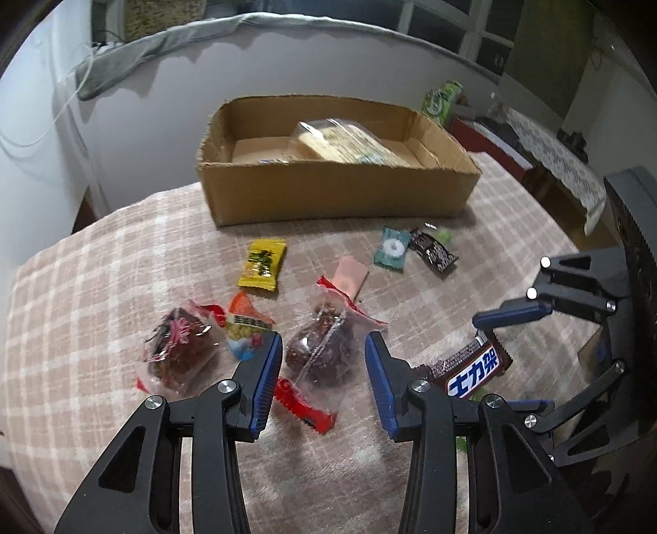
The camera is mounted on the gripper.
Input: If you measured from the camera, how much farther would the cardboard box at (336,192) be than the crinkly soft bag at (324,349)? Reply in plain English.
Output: Relative to the camera, the cardboard box at (336,192) is deeper than the crinkly soft bag at (324,349) by 0.06 m.
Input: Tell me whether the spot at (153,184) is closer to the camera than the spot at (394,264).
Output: No
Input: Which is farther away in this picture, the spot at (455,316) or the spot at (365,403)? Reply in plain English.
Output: Of the spot at (455,316) and the spot at (365,403), the one with the larger depth is the spot at (455,316).
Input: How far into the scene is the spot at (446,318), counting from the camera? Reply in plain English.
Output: In this image, the depth of the spot at (446,318) is roughly 0.18 m.
